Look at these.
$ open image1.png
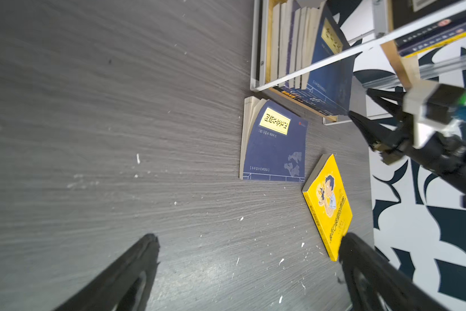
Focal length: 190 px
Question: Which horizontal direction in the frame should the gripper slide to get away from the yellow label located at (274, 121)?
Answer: left

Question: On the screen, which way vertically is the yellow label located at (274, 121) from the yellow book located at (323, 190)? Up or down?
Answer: up

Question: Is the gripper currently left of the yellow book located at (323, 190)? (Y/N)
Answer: Y

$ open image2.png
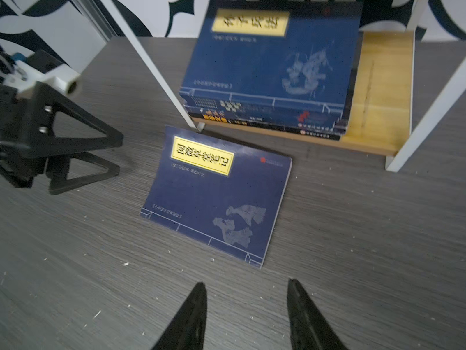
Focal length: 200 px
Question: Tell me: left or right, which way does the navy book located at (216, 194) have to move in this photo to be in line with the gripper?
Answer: right

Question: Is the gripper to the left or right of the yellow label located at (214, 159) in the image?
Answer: right

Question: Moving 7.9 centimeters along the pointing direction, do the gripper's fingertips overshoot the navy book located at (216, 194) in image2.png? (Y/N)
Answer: N

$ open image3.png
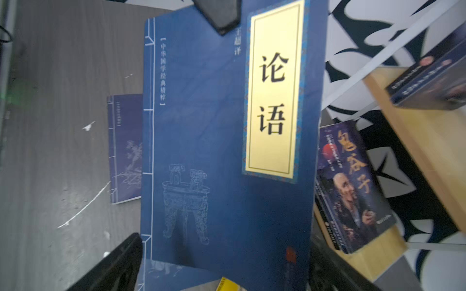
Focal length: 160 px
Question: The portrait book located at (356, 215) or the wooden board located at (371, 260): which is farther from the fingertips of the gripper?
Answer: wooden board

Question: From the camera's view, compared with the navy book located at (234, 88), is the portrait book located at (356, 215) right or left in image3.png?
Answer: right

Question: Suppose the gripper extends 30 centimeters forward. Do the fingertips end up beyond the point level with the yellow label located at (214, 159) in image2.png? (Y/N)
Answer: Y

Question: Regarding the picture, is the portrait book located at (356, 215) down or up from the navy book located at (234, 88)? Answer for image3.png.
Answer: down

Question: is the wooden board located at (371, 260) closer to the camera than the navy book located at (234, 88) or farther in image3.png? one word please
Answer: farther

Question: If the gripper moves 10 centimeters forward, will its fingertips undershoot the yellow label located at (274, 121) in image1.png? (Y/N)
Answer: Y

